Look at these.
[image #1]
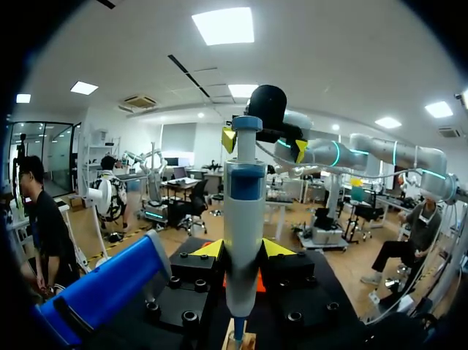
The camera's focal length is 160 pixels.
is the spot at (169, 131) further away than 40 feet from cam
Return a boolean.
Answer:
false
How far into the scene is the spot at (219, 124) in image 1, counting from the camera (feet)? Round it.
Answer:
17 feet
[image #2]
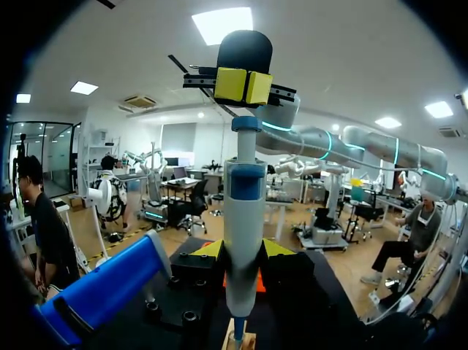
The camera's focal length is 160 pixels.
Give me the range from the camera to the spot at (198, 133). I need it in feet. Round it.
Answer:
17 feet
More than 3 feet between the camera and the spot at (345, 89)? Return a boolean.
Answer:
true
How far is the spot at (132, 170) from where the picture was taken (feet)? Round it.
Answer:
9 feet
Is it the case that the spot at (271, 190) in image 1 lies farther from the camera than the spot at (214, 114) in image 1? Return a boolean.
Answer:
false
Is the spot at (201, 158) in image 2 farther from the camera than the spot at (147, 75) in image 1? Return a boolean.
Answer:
true
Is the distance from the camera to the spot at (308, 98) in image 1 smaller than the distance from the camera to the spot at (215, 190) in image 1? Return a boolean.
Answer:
true
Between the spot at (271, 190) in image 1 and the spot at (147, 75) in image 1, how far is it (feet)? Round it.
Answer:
9 feet
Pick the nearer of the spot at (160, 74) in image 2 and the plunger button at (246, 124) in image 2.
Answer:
the plunger button at (246, 124) in image 2
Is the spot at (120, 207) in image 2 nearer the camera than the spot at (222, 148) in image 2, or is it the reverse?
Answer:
the spot at (120, 207) in image 2
